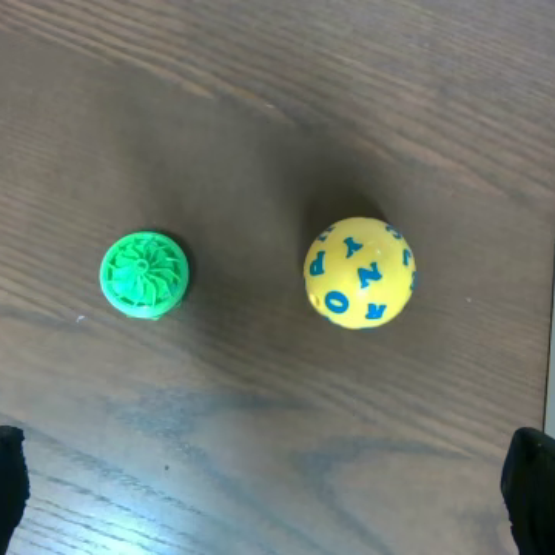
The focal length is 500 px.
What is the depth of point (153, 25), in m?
0.37
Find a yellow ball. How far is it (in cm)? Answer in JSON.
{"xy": [358, 272], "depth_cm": 26.7}
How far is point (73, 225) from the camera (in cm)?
32.4
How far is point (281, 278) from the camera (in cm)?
32.8
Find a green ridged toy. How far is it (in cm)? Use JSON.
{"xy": [147, 264], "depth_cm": 29.4}
